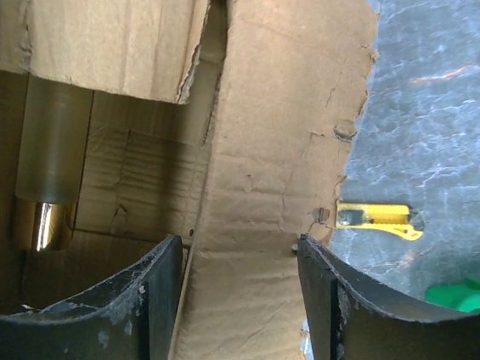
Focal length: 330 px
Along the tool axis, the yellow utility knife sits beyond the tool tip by 4.1 inches.
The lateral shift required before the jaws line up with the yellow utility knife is 5.8 inches right.
